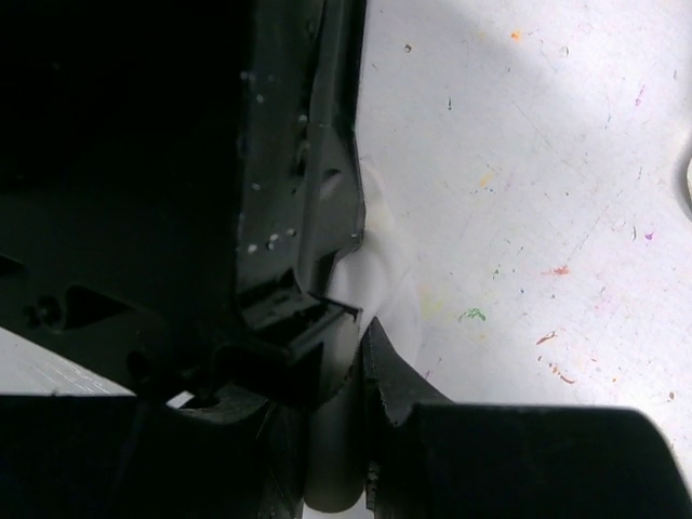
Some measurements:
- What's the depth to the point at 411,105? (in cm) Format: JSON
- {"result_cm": 15.3}
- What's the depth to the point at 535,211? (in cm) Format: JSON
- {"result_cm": 16.3}
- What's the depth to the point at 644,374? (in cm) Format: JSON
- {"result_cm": 17.4}
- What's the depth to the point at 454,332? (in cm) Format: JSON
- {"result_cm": 16.1}
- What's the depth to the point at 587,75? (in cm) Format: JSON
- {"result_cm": 16.2}
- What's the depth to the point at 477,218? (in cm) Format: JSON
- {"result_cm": 15.9}
